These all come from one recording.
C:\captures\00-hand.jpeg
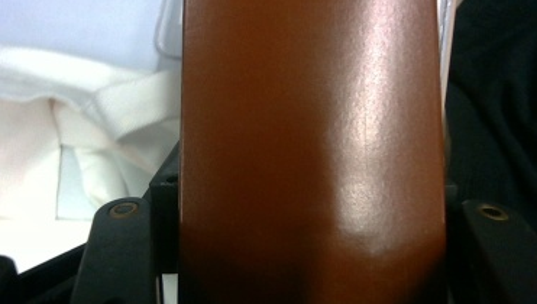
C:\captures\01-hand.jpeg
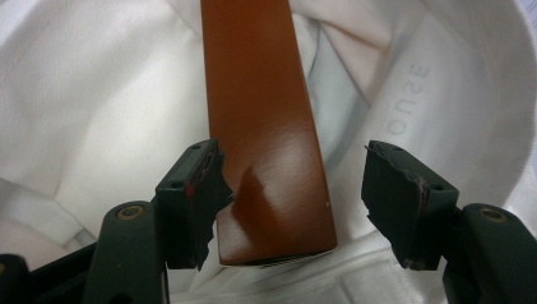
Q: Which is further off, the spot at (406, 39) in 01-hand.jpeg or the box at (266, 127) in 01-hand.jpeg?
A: I think the spot at (406, 39) in 01-hand.jpeg.
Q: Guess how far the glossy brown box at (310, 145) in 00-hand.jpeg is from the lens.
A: Maybe 6.8 cm.
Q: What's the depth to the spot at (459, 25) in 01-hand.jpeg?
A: Maybe 14.1 cm.
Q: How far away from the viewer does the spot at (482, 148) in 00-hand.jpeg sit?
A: Close to 30.8 cm.
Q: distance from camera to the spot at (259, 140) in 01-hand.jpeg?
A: Somewhere near 12.5 cm.
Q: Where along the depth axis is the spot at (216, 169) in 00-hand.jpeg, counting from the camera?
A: About 6.9 cm.
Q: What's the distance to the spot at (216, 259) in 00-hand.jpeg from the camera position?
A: Approximately 6.9 cm.
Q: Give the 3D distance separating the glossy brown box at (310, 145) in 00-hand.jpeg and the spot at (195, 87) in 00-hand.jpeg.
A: I'd say 2.8 cm.
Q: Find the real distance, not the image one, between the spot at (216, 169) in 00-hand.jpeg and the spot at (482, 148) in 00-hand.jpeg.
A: ~32.4 cm
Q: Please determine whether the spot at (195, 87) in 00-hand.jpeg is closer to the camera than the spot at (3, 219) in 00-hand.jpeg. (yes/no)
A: Yes
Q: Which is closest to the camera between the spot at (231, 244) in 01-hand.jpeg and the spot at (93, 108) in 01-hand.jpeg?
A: I'd say the spot at (231, 244) in 01-hand.jpeg.
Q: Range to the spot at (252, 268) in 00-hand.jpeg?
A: About 6.8 cm.
